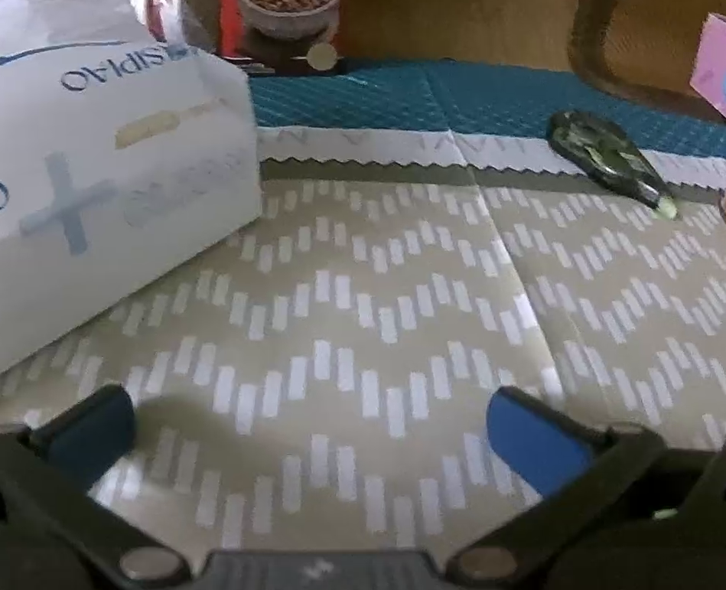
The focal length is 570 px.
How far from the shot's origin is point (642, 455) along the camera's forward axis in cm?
8.3

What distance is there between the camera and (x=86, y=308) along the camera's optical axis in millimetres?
165

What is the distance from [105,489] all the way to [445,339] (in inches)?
4.30

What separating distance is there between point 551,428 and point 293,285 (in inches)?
4.30

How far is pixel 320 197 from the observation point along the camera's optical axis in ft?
0.782

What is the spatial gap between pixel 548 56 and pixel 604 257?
1.123 ft

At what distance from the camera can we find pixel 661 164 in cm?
29.5

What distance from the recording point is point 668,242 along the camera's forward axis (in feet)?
0.755

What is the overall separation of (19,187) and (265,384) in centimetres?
8.8

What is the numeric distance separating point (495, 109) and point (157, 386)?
274 millimetres

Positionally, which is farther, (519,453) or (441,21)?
(441,21)

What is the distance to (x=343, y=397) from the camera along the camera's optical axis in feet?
0.519

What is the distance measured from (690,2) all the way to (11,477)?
59.8 cm

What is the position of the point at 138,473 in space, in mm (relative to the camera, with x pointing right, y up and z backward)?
(-56, -46, -133)

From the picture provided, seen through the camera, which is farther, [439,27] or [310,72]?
[439,27]

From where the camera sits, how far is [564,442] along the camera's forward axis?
103 millimetres

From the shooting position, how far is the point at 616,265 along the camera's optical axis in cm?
21.4

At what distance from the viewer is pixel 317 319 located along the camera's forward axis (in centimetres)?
18.1

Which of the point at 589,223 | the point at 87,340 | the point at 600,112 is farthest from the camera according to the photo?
the point at 600,112

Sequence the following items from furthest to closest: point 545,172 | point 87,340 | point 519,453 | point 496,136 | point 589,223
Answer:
point 496,136
point 545,172
point 589,223
point 87,340
point 519,453

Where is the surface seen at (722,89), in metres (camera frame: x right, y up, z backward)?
(0.299, 0.160, -0.377)

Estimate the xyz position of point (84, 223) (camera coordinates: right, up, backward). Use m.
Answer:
(-0.081, 0.020, -0.152)
